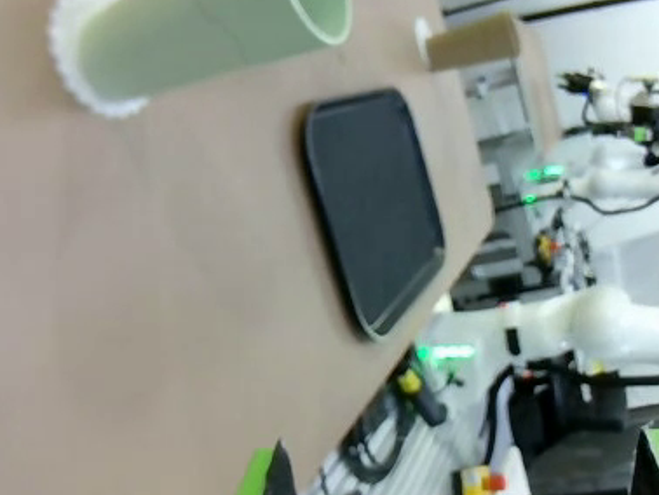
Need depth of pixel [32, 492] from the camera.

296 mm

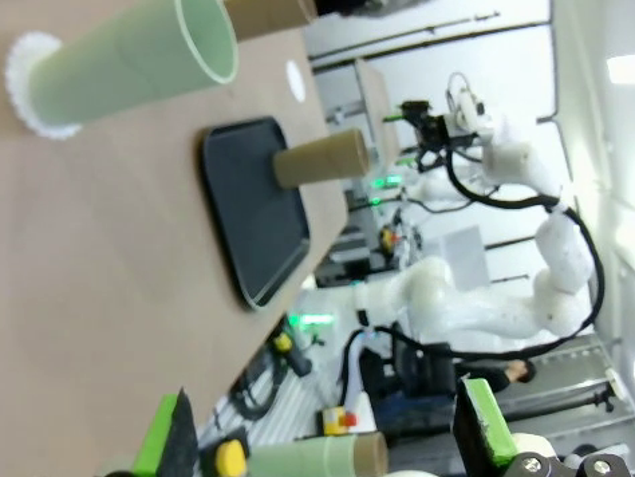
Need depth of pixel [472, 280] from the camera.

2596 mm

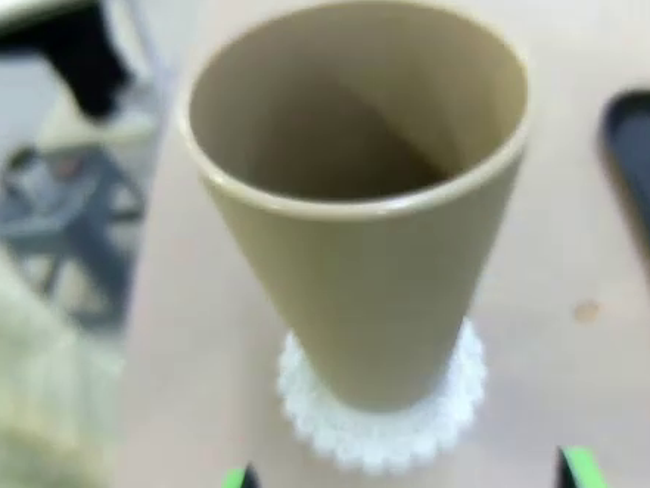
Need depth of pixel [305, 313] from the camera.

142 mm

